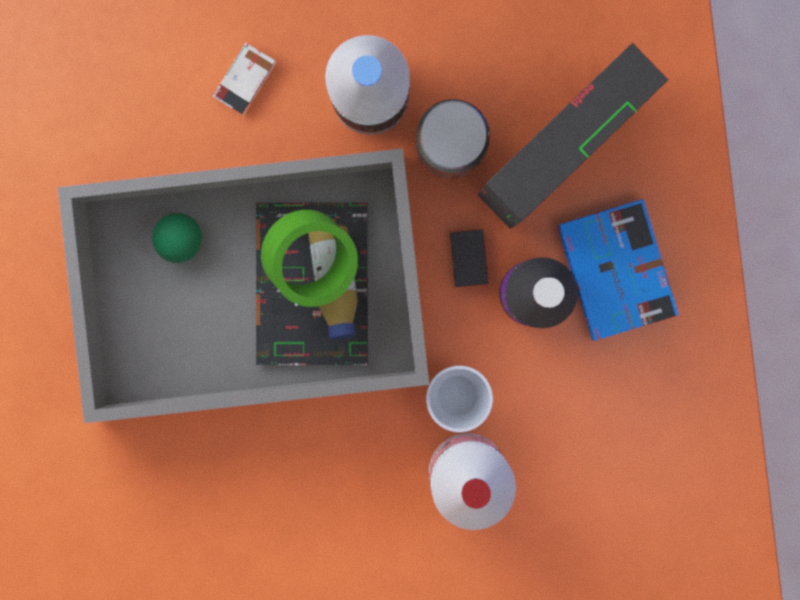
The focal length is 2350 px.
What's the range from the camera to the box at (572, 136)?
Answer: About 7.9 feet from the camera.
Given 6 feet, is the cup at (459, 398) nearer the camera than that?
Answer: no
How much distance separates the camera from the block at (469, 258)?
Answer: Roughly 8.8 feet from the viewpoint.
